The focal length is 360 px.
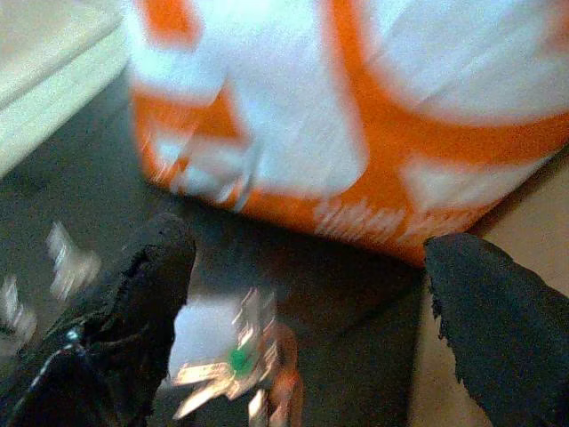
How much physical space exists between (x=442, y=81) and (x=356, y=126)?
48 millimetres

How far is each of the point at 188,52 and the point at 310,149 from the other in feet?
0.288

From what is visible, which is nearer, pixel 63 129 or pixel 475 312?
pixel 475 312

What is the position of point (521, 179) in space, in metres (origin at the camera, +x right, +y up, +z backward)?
(0.139, 0.018, -0.210)

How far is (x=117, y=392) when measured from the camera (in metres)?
0.063

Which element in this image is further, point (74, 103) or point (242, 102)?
point (74, 103)

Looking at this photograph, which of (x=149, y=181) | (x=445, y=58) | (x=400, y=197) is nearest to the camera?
(x=445, y=58)

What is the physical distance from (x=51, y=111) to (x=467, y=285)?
1.390 ft

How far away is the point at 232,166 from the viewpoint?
24.7cm

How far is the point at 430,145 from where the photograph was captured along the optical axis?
0.196 meters

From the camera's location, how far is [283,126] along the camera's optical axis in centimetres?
21.2

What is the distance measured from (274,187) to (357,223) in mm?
63

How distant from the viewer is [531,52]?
154 millimetres

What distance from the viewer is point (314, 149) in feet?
0.707

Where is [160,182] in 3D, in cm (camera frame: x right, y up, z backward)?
(-10.4, 2.2, -30.2)

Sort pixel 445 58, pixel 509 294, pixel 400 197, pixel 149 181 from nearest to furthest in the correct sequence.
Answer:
pixel 509 294, pixel 445 58, pixel 400 197, pixel 149 181

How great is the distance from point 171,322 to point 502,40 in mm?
170

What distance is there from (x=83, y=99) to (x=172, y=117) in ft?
0.701

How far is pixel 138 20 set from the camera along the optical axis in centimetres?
20.2

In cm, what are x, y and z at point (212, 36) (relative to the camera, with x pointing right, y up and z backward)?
(-3.8, 9.1, -18.9)

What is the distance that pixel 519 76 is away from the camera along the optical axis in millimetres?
162

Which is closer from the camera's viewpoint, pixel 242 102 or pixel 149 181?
pixel 242 102

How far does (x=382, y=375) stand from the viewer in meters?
0.259
